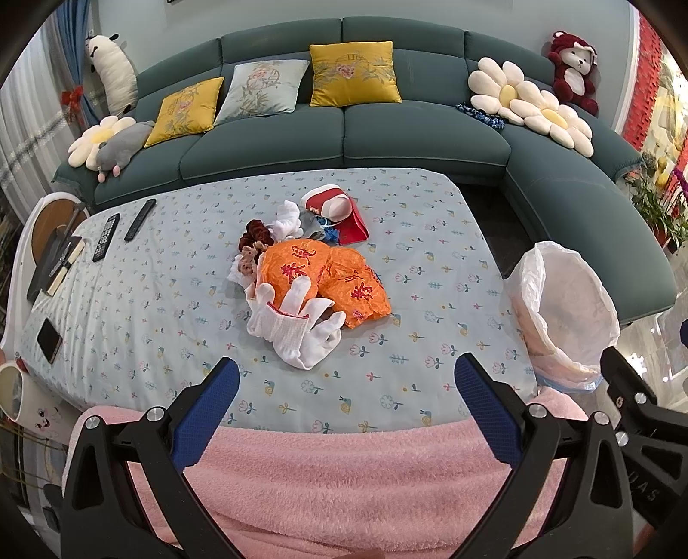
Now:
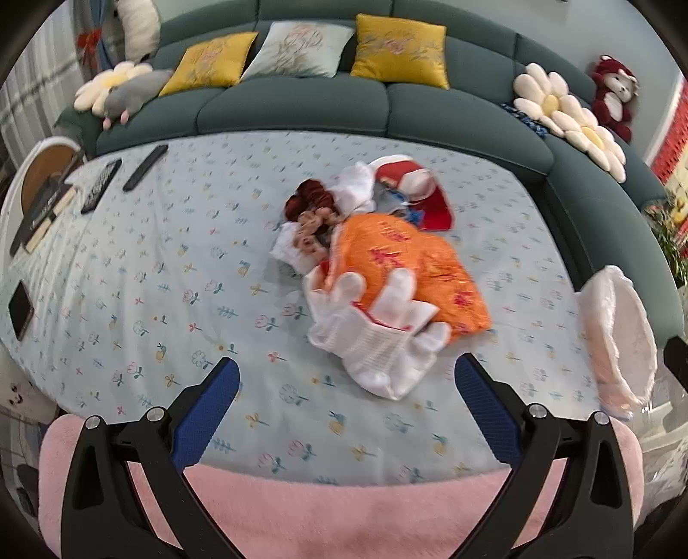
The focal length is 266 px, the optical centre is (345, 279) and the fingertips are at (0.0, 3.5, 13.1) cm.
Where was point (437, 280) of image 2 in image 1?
[342, 281]
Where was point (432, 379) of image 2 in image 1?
[339, 355]
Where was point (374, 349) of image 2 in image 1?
[287, 333]
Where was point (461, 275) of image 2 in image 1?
[364, 275]
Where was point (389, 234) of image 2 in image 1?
[298, 253]
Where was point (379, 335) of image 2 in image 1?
[287, 323]
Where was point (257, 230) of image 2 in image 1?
[221, 262]
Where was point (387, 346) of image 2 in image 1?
[295, 331]
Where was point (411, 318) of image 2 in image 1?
[309, 310]
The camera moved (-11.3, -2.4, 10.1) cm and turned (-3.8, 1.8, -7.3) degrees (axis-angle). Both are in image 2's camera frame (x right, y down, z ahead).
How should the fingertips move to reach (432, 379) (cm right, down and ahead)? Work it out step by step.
Same point in image 1: (339, 355)
Lens distortion: too large to triangulate
Depth by eye ≈ 23.3 cm
Right of the camera ≈ 8.5 cm
Down from the camera ≈ 9.7 cm
From the fingertips = (right, down, depth) - fingertips = (8.5, 9.7, 23.3) - (0.0, 3.5, 13.1) = (8.5, 6.2, 10.2) cm
Between the fingers? no
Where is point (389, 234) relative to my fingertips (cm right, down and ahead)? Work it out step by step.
Same point in image 1: (298, 253)
Lens distortion: small
Without the rotation = (298, 253) rotated by (3.8, -1.8, 7.3) degrees = (294, 228)
Disparity in x = 294 - 389 = -95 px
Pixels from centre = 294 - 345 = -51 px
Depth = (focal length × move right - pixels from centre × move ahead) / disparity = (266 × (-11.3) - (-51) × 10.1) / (-95) = (-3005.8 - (-515.1)) / (-95) = -2490.7 / (-95) = 26.2 cm
Right of the camera ≈ 4.5 cm
Down from the camera ≈ -4.5 cm
From the fingertips = (right, down, depth) - fingertips = (4.5, -4.5, 26.2) - (0.0, 3.5, 13.1) = (4.5, -8.0, 13.1) cm
Between the fingers? no
